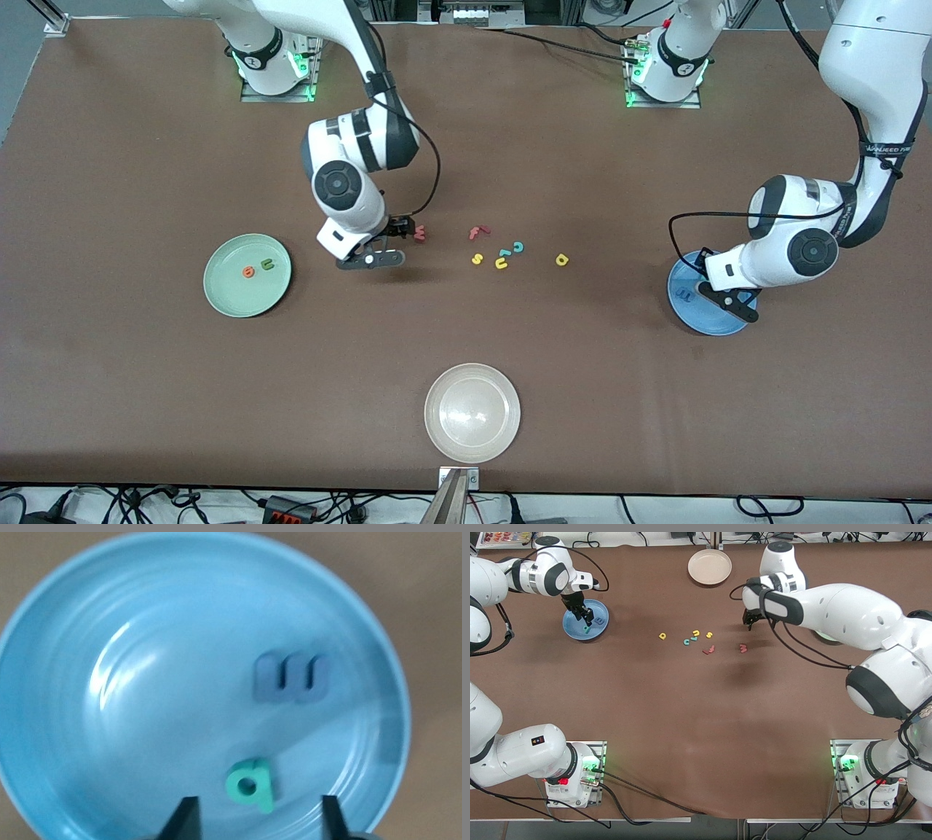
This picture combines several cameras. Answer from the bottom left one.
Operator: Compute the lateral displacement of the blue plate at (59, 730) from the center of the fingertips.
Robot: 4.0 in left, more or less.
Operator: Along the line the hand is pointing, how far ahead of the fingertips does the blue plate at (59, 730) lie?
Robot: 0.6 in from the fingertips.
